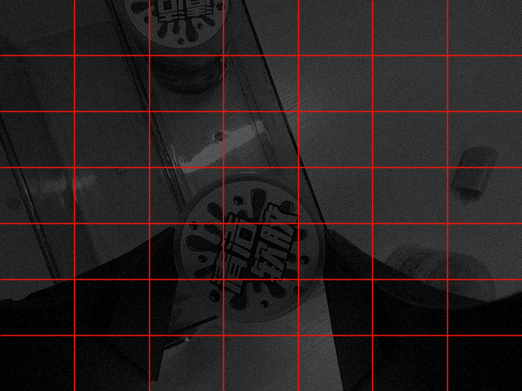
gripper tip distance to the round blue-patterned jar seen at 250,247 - 0.020 m
